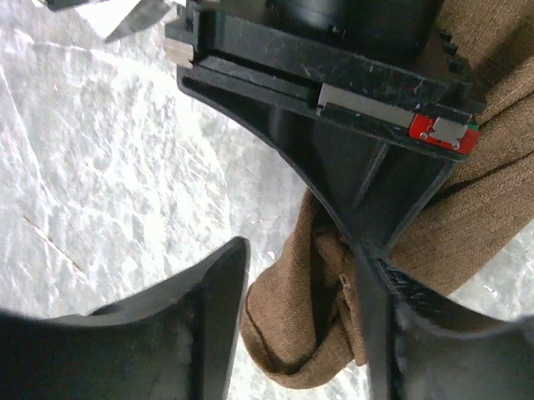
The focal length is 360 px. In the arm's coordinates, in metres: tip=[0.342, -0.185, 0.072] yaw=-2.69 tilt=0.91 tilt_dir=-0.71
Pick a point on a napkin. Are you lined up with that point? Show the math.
Napkin: pixel (530, 142)
Going straight down, the gripper lands at: (352, 226)
Offset right in the image ≈ 0.083 m
Offset up in the image ≈ 0.043 m
Image right, in the arm's axes = (cos(yaw), sin(yaw)) = (cos(-2.69), sin(-2.69)) = (-0.900, -0.436)
Image up, in the arm's axes = (-sin(yaw), cos(yaw)) = (0.436, -0.900)
Move = offset right × image right + offset up × image up = 0.083 × (-0.900, -0.436) + 0.043 × (0.436, -0.900) = (-0.056, -0.075) m
Target = tip + move = (0.342, -0.185) + (-0.056, -0.075) = (0.286, -0.260) m
Distance to move = √((-0.056)² + (-0.075)²) = 0.094 m
Lined up (within 0.02 m)? 0.094 ≥ 0.02, so no
